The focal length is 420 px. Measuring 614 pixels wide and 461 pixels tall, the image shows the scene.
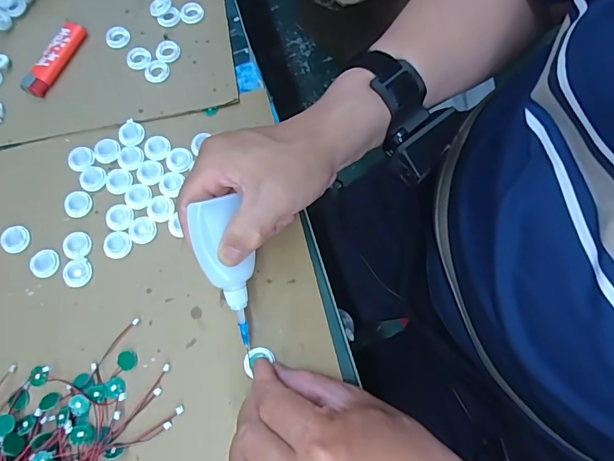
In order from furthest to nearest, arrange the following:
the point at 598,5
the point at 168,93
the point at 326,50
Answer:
the point at 326,50 > the point at 168,93 > the point at 598,5

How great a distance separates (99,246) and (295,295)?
6.63 inches

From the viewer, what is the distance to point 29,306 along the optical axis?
32.9 centimetres

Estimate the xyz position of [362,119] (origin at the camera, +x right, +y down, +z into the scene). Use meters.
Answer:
(0.039, -0.079, 0.297)

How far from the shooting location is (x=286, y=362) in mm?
320

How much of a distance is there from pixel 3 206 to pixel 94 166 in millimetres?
84

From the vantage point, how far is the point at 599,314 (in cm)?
26.8

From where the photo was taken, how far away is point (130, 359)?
31.8 centimetres

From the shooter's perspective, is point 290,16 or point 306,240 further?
point 290,16

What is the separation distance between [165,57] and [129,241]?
0.589 feet

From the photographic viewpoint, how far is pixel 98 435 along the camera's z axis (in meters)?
0.301

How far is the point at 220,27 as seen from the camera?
15.61 inches

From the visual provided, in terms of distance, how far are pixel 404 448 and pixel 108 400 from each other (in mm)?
210

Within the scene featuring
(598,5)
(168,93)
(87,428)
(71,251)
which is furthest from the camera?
(168,93)

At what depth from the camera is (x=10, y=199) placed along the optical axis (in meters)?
0.348

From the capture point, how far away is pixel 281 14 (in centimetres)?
128.3

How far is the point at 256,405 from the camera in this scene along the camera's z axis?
0.270 metres

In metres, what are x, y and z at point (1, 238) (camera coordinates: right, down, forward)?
(-0.257, 0.007, 0.336)

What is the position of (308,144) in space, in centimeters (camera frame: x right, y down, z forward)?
(0.1, -5.8, 27.9)

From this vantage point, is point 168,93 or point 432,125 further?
point 168,93

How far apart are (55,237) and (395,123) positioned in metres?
0.295

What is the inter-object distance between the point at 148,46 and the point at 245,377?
1.041 ft

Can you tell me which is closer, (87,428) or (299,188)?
(299,188)
